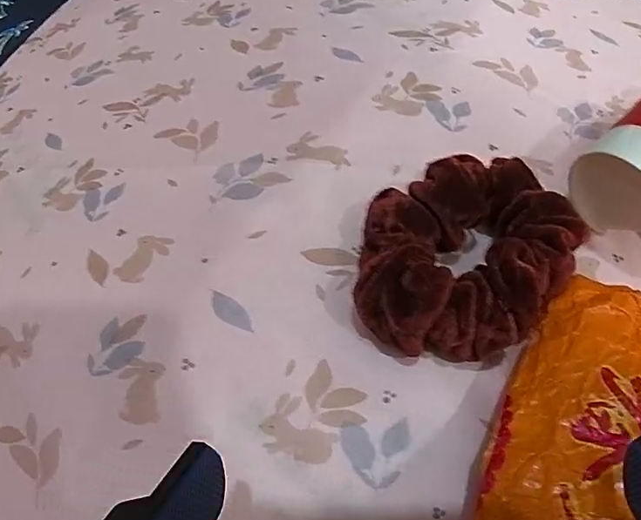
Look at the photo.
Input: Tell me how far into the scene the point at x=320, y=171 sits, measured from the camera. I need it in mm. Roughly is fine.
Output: 219
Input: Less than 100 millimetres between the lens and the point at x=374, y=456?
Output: no
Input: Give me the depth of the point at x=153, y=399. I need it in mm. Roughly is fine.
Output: 169
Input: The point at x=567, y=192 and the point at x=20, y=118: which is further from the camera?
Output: point at x=20, y=118
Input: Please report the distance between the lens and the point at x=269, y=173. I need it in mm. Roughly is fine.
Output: 222
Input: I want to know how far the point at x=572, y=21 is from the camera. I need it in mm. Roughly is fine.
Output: 289
